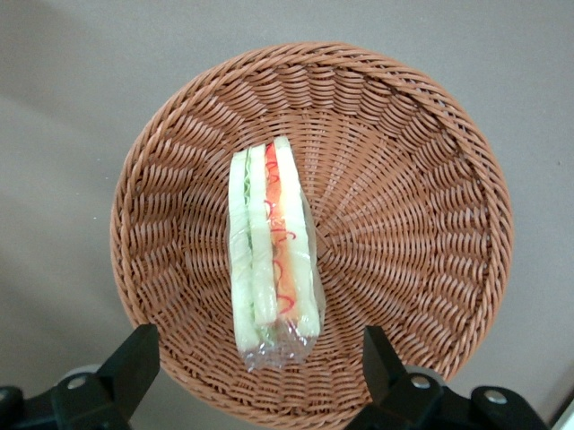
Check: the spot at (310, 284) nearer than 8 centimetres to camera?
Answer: Nope.
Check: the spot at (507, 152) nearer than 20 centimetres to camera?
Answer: Nope.
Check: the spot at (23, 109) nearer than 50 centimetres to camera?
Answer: Yep.
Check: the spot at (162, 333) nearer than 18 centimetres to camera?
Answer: Nope.
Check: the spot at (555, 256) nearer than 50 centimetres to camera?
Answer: Yep.
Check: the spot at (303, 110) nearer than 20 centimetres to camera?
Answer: Nope.
